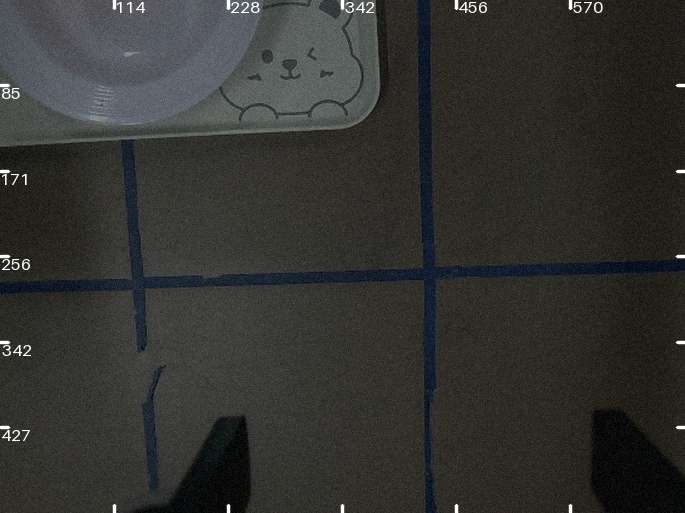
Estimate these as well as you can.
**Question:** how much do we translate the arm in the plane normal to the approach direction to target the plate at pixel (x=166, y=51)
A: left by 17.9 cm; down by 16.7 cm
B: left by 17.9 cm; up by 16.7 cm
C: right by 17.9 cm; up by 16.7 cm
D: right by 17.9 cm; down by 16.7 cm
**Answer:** B

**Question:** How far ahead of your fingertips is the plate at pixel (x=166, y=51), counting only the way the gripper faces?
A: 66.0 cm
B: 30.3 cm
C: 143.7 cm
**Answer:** B

